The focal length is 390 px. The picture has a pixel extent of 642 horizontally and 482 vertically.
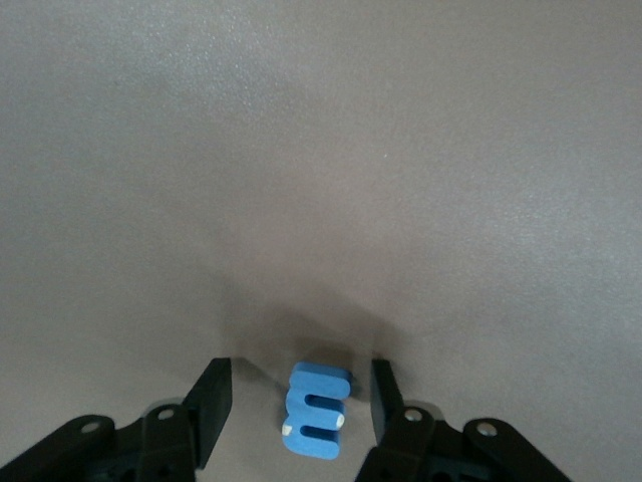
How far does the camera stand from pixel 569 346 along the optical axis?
140mm

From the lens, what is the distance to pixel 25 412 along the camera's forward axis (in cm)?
16.6

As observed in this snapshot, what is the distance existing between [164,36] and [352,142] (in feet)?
0.247

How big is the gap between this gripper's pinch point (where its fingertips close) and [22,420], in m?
0.120

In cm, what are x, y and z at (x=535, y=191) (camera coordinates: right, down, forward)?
(7.2, -1.8, 13.2)

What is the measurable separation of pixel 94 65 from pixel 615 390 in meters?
0.223

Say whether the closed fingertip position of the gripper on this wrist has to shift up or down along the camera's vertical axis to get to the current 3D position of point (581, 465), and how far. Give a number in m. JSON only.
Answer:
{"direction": "down", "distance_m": 0.022}

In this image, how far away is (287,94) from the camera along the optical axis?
13.4 centimetres

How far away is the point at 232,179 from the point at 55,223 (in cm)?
7.3

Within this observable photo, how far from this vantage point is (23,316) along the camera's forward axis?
0.518ft

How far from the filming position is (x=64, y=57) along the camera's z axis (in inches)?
5.45

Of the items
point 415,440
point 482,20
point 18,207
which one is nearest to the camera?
point 415,440

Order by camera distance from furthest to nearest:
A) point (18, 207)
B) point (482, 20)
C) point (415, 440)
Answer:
point (18, 207), point (482, 20), point (415, 440)

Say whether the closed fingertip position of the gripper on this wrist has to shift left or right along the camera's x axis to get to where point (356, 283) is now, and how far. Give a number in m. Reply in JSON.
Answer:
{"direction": "right", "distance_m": 0.022}

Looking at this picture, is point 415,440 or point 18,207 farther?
point 18,207

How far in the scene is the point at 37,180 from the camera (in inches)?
5.80

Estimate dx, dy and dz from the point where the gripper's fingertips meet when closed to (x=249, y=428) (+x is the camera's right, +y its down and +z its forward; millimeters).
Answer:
(-20, 12, -7)

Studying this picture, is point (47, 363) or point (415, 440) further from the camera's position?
point (47, 363)

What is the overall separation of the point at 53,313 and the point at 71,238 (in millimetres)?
33

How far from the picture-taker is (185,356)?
155mm

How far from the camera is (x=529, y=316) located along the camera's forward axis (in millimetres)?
140

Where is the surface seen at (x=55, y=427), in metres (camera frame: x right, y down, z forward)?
(-0.116, 0.078, 0.166)

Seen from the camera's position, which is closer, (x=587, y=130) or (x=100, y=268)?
(x=587, y=130)

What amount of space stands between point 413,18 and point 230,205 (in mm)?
89

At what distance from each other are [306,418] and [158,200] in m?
0.099

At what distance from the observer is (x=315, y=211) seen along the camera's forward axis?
0.460 feet

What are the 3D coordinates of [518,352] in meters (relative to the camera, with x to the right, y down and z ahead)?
(0.072, 0.040, 0.143)
